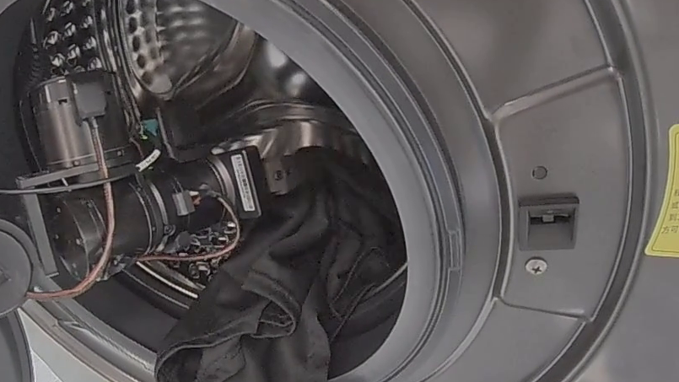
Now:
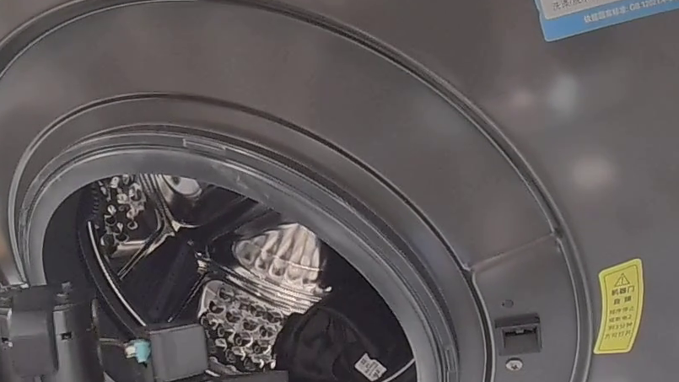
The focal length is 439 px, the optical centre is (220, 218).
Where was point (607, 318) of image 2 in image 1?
[670, 201]
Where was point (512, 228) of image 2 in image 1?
[558, 54]
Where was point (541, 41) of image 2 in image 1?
out of view
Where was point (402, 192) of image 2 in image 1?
out of view
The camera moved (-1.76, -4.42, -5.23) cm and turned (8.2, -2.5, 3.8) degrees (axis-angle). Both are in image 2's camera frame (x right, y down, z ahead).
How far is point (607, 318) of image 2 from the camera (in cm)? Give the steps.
Match in image 1: (670, 201)
Lens distortion: too large to triangulate
Depth by eye ≈ 15.3 cm
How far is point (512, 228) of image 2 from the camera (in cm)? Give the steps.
Match in image 1: (558, 54)
Lens distortion: too large to triangulate
Depth by eye ≈ 16.0 cm
